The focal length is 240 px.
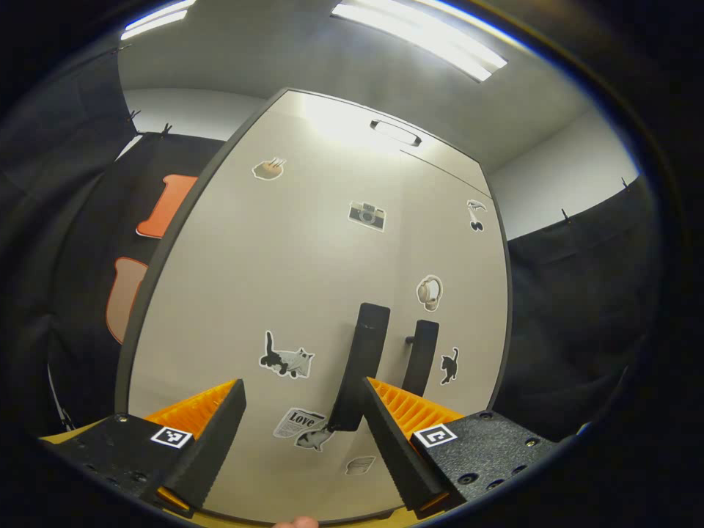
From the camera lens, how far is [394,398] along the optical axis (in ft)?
0.378

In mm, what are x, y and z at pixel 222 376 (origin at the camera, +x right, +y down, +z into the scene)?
(-112, 119, 167)

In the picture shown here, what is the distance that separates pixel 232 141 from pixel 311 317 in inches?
11.27

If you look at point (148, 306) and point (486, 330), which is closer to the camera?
point (148, 306)

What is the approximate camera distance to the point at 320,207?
0.264 m

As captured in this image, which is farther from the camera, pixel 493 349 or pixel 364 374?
pixel 493 349

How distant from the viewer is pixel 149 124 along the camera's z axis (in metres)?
0.598

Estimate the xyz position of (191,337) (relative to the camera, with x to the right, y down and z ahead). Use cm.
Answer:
(-14.3, 7.8, 16.7)

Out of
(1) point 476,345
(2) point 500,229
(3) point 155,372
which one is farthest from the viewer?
(2) point 500,229

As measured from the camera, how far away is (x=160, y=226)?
53.4 centimetres

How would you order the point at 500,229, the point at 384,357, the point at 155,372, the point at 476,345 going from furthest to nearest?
the point at 500,229
the point at 476,345
the point at 384,357
the point at 155,372

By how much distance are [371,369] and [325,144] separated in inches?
13.16

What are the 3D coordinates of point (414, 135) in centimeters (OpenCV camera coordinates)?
(14.6, -30.0, 41.2)

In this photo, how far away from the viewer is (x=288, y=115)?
1.037ft

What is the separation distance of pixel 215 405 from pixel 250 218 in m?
0.203

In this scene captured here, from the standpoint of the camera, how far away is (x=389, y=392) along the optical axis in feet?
0.410

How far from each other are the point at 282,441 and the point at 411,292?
0.234 metres

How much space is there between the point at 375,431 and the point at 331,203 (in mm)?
258

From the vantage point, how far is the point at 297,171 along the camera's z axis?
0.891 ft

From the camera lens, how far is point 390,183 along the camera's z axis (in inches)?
12.69

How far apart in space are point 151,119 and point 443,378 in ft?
4.955

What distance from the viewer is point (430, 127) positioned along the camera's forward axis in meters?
1.349

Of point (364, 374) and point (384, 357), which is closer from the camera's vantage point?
point (364, 374)
